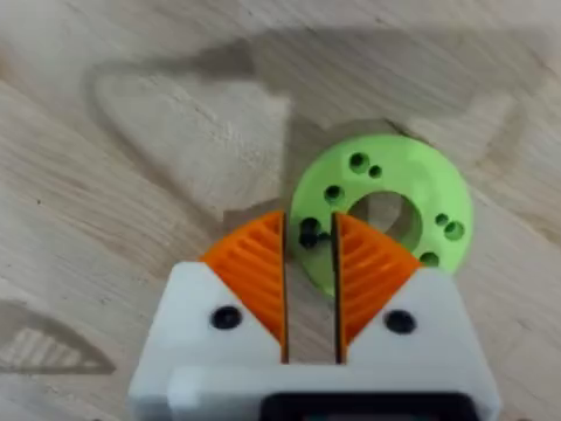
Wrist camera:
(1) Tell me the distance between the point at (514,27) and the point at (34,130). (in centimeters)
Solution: 23.7 cm
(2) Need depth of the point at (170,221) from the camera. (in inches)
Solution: 8.9 in
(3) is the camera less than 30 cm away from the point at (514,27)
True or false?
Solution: true
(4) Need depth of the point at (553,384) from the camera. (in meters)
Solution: 0.247 m
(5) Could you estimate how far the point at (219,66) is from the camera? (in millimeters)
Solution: 204 mm
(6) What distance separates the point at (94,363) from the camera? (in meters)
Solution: 0.248 m
